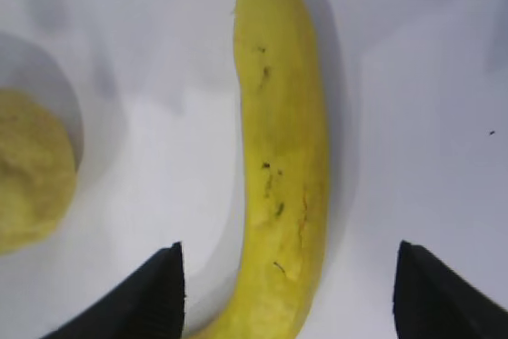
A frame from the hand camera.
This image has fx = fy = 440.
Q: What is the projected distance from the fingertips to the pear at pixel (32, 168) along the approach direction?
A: 60mm
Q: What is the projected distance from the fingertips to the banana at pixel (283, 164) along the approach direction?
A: 55mm
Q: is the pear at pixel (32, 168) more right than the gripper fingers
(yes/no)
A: no
